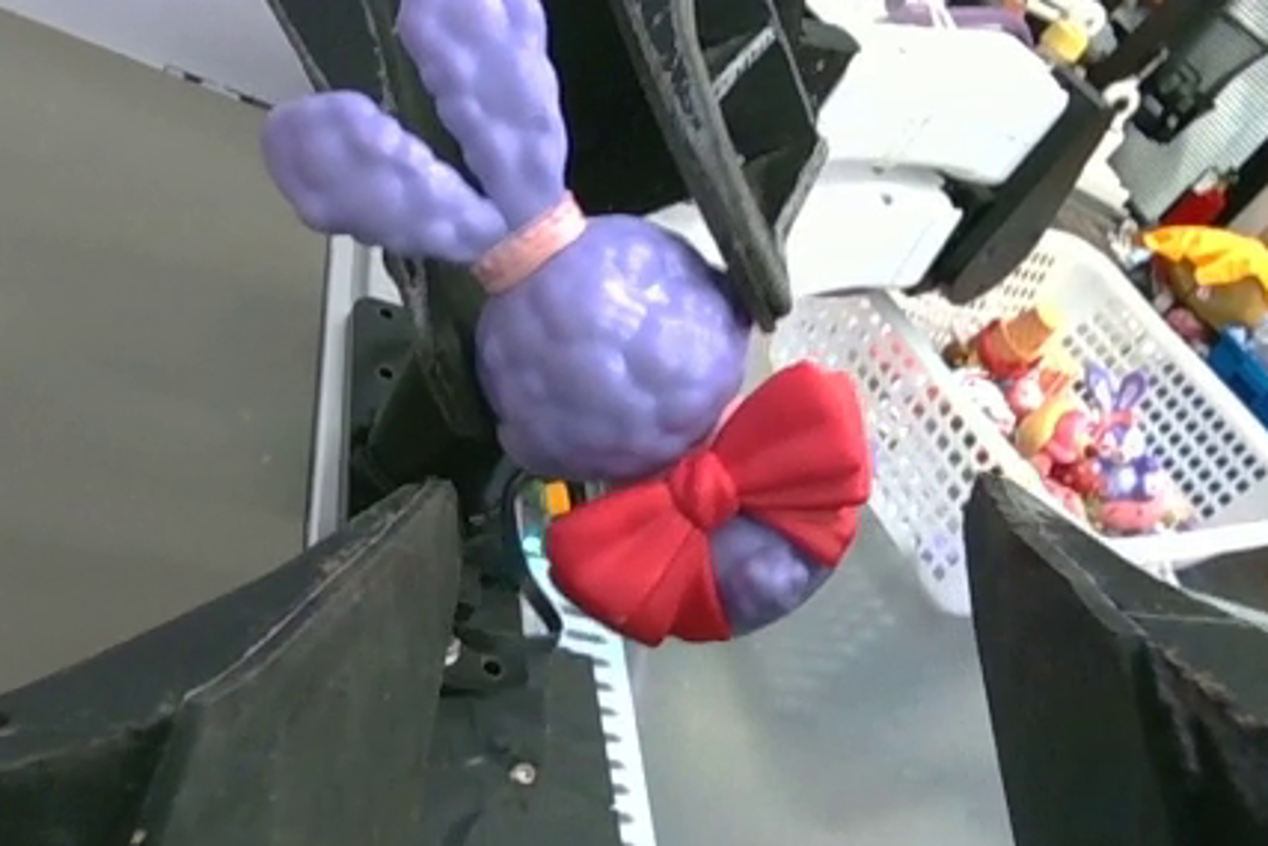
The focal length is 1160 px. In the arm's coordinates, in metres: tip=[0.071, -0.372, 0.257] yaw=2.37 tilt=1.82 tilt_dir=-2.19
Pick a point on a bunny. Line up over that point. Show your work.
Bunny: at (613, 333)
Spot straight below the gripper: (705, 507)
Error right in the image ≈ -0.022 m
Error up in the image ≈ 0.000 m
Image right, in the arm's axes = (cos(yaw), sin(yaw)) = (cos(2.37), sin(2.37)) = (-0.717, 0.697)
Image up, in the arm's axes = (-sin(yaw), cos(yaw)) = (-0.697, -0.717)
Move = error right × image right + error up × image up = -0.022 × (-0.717, 0.697) + 0.000 × (-0.697, -0.717) = (0.016, -0.015) m
Target = tip + move = (0.071, -0.372) + (0.016, -0.015) = (0.087, -0.387) m
Distance to move = √(0.016² + (-0.015)²) = 0.022 m
Lined up to begin with (within 0.02 m)? 0.022 ≥ 0.02, so no
